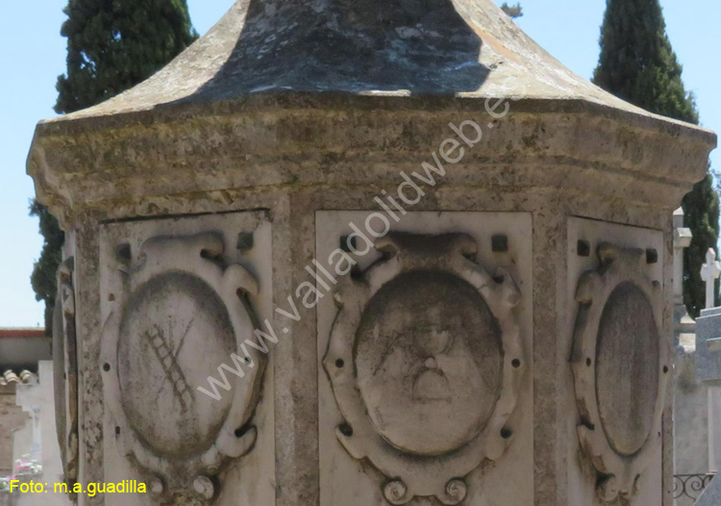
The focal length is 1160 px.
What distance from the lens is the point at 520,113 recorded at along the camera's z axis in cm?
279

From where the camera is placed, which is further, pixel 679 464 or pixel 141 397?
pixel 679 464

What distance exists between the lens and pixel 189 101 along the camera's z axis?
2842mm

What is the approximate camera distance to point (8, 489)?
9047 millimetres

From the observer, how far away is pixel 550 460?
292 centimetres

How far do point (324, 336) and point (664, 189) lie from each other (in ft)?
3.72

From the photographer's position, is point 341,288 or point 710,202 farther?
point 710,202

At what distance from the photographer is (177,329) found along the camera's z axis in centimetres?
296

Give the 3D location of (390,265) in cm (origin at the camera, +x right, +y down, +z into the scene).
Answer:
(7, 3, 285)

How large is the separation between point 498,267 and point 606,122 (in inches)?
17.8

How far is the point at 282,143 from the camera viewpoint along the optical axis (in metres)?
2.77

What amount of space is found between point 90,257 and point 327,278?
760mm

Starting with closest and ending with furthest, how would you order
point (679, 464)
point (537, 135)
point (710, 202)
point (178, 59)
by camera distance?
point (537, 135)
point (178, 59)
point (679, 464)
point (710, 202)

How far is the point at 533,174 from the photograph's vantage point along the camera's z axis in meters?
2.91

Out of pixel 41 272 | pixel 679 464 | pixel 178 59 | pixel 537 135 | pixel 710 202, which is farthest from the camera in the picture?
pixel 710 202

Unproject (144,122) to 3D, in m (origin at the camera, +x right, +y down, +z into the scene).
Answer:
(-0.54, -0.32, 2.88)

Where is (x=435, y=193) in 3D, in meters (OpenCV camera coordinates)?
(0.19, -0.15, 2.91)

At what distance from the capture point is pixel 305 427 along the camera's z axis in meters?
2.82

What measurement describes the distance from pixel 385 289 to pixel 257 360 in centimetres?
36

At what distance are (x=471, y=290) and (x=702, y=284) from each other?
597 inches

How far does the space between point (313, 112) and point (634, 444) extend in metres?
1.30

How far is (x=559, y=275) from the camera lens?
296cm

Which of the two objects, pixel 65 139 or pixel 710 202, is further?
pixel 710 202
